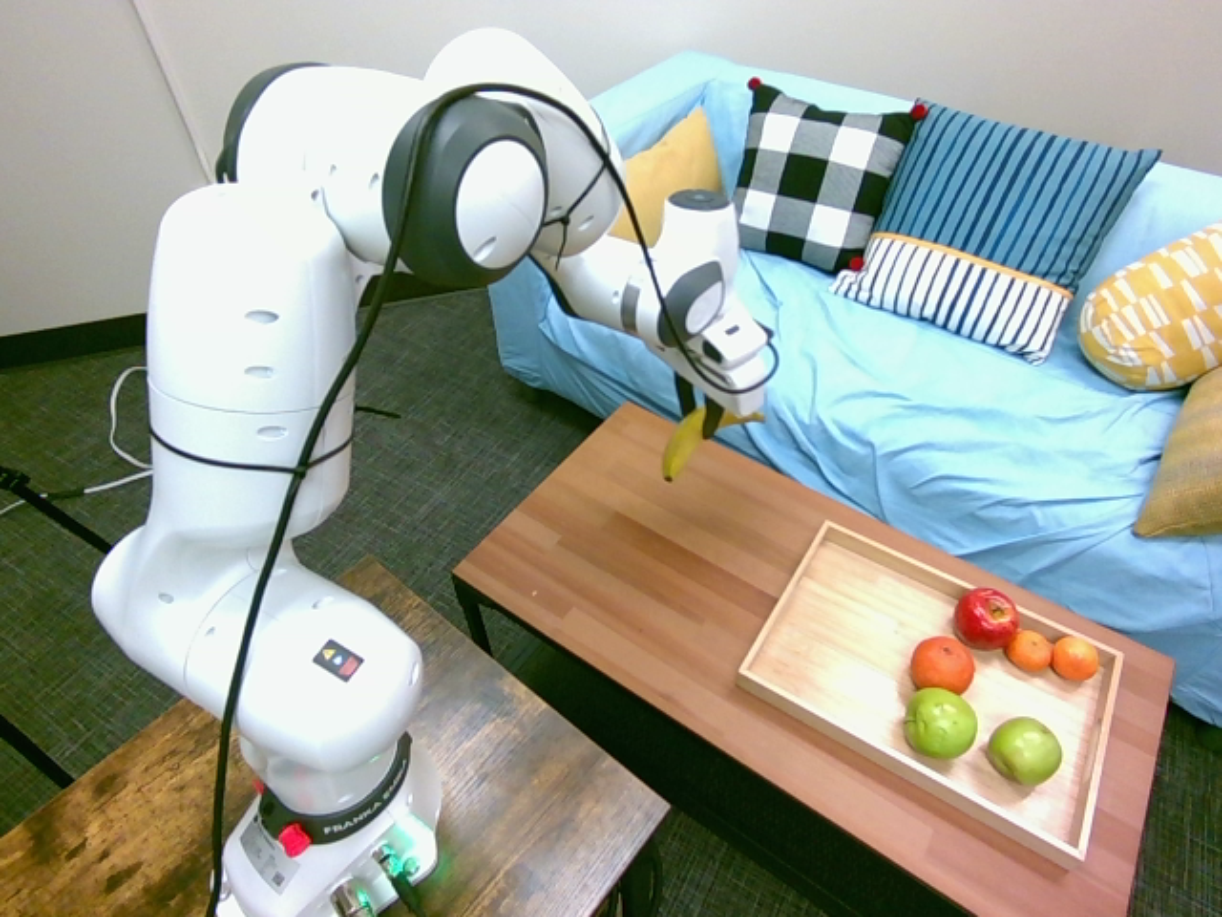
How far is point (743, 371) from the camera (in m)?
0.91
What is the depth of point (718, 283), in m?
0.81
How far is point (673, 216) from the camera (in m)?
0.81
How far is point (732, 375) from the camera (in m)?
0.91
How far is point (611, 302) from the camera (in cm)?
81.8
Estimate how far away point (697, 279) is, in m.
0.80
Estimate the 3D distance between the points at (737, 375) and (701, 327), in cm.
10.8
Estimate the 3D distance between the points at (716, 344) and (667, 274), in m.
0.13
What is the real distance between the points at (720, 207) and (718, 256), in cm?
5.1
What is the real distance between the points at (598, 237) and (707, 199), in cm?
27.7
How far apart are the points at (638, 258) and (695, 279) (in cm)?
6.8
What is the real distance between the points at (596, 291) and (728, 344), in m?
0.17
